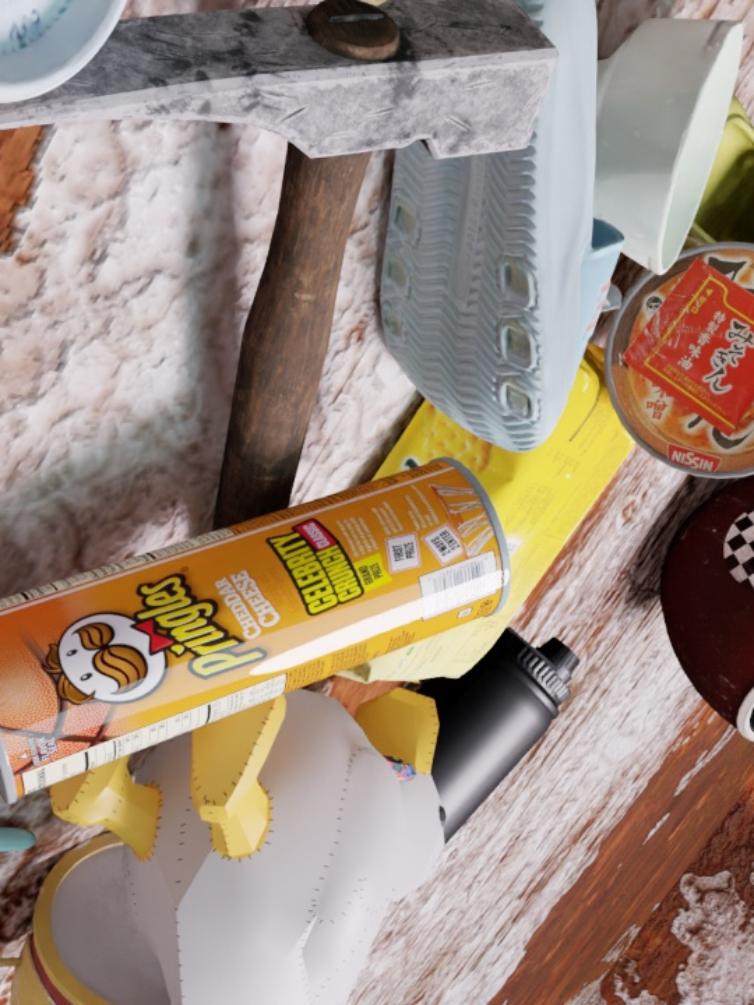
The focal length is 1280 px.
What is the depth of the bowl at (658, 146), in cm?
59.7
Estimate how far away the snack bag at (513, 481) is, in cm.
72.5
